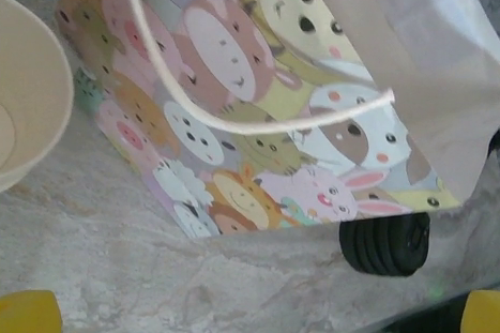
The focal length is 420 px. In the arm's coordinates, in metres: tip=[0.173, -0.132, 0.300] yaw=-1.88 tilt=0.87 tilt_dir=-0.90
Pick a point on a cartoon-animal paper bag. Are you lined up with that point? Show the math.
Cartoon-animal paper bag: at (253, 42)
Going straight down, the gripper lands at: (57, 275)
Offset right in the picture ≈ 0.035 m
Offset up in the picture ≈ 0.105 m
Picture right, in the arm's axes = (cos(yaw), sin(yaw)) = (cos(-1.88), sin(-1.88)) = (-0.304, -0.953)
Picture up, in the arm's axes = (-sin(yaw), cos(yaw)) = (0.953, -0.304)
Move = offset right × picture right + offset up × picture up = 0.035 × (-0.304, -0.953) + 0.105 × (0.953, -0.304) = (0.089, -0.065) m
New position = tip + move = (0.173, -0.132) + (0.089, -0.065) = (0.262, -0.197) m
Length of the move = √(0.089² + (-0.065)²) = 0.110 m
Lined up (within 0.02 m)? 0.110 ≥ 0.02, so no
